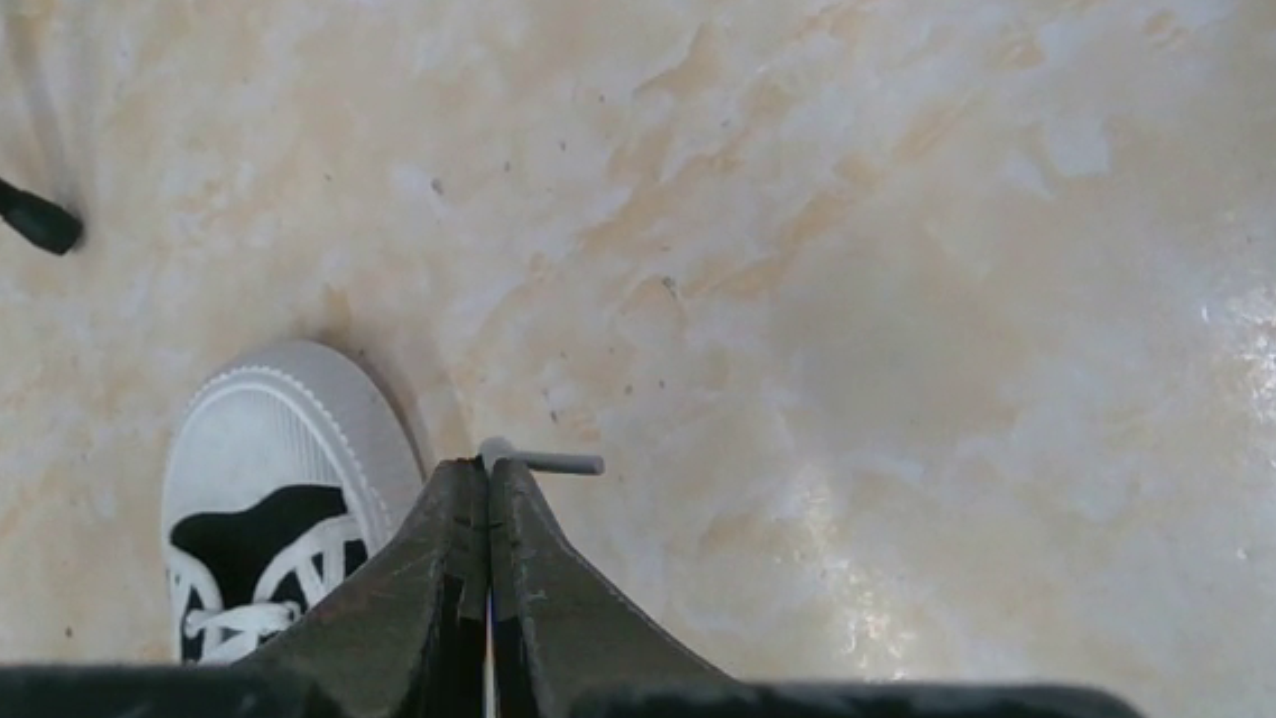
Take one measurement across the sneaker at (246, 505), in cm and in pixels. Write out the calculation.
Actual size ≈ 8.8 cm
Opposite edges: (169, 572), (378, 393)
Size in pixels = √((378 - 169)² + (572 - 393)²) = 275 px
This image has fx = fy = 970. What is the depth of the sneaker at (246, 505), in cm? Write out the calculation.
Depth = focal length × actual size / size in pixels = 970 × 8.8 / 275 = 31.0 cm
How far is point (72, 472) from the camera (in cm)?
39.3
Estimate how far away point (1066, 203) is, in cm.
22.9
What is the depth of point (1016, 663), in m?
0.23
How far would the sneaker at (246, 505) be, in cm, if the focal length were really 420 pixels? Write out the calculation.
Depth = focal length × actual size / size in pixels = 420 × 8.8 / 275 = 13.4 cm
